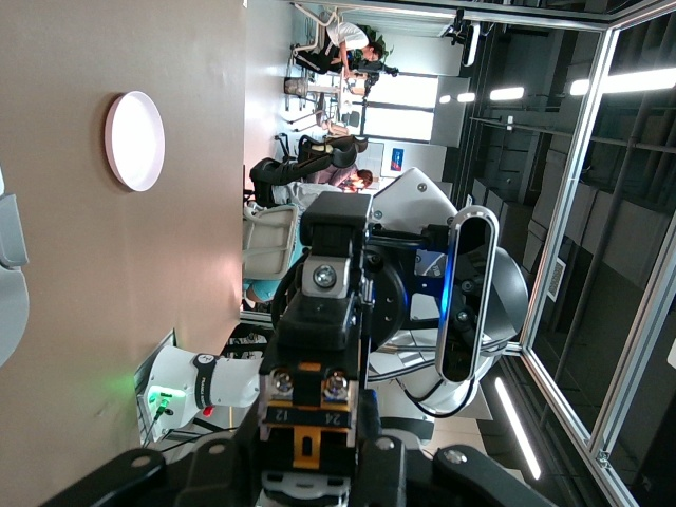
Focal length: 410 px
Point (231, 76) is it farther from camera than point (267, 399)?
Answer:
Yep.
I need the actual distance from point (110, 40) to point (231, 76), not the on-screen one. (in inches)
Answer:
25.3 in
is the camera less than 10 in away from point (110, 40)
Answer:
Nope.
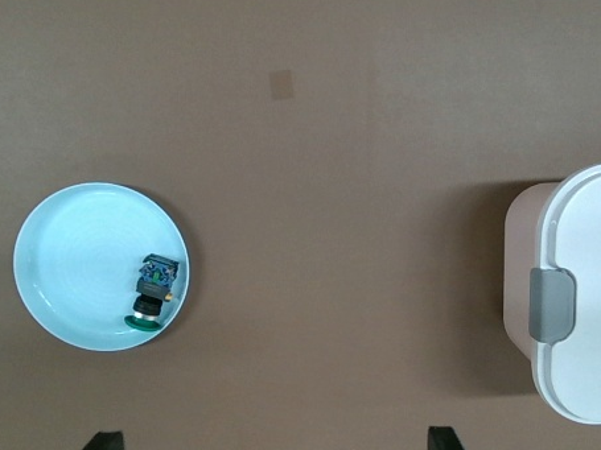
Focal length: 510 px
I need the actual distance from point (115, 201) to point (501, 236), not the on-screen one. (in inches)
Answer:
17.0 in
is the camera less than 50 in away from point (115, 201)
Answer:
Yep.
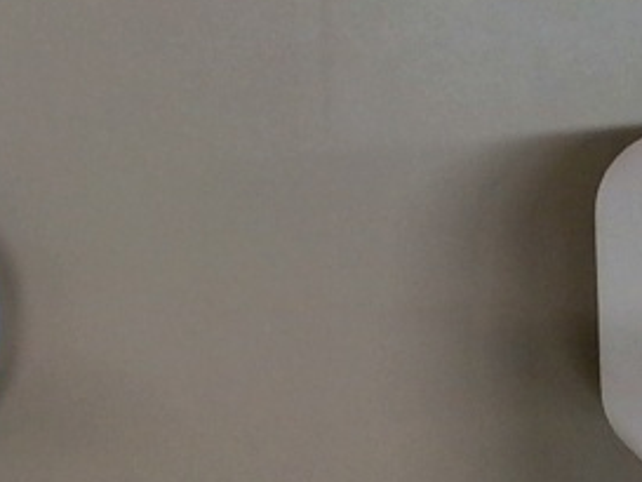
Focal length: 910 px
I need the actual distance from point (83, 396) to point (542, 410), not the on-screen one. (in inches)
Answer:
10.9 in
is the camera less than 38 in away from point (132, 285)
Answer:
Yep.
